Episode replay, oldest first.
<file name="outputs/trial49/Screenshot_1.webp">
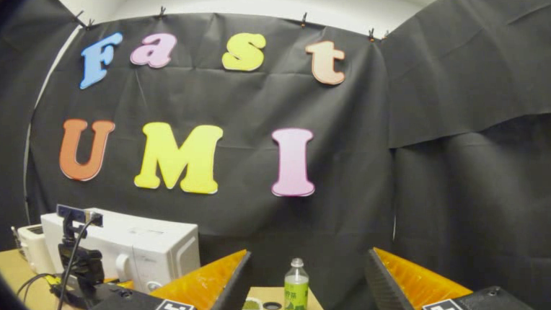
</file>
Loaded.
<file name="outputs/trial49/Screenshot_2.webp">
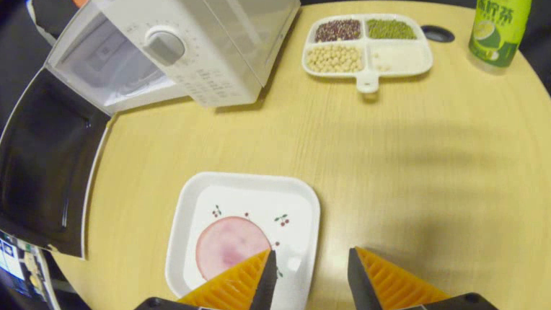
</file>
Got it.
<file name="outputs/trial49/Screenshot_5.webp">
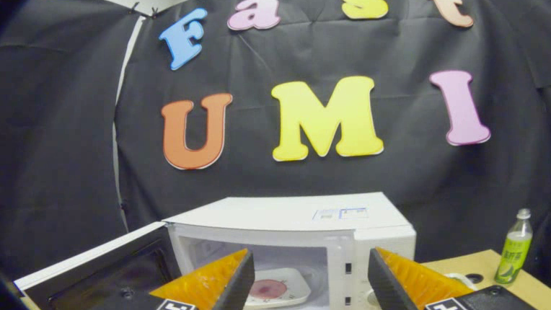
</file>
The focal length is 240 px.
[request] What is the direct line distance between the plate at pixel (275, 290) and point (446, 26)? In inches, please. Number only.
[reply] 46.9
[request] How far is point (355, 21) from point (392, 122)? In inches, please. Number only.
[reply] 19.6
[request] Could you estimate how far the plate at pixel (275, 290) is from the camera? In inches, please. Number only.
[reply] 16.9
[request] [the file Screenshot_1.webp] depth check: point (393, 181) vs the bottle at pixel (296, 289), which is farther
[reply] point (393, 181)
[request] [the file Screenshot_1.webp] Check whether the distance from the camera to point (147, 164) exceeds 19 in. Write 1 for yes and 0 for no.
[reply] 1
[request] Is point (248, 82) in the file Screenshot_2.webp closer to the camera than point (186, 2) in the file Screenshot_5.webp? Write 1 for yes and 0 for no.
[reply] 1
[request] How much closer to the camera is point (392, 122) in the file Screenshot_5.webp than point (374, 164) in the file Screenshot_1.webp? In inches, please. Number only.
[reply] 11.3
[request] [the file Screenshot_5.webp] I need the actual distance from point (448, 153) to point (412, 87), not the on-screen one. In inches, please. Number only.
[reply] 11.4
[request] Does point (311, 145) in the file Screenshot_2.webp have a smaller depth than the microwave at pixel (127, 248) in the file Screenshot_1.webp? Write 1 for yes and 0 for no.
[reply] 1
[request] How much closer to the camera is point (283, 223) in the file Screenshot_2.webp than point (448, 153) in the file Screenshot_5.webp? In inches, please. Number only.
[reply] 15.9
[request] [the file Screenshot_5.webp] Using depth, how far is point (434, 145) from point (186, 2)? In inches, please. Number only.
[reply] 55.5
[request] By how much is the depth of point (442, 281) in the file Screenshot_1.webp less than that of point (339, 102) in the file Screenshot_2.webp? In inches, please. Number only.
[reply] 6.5
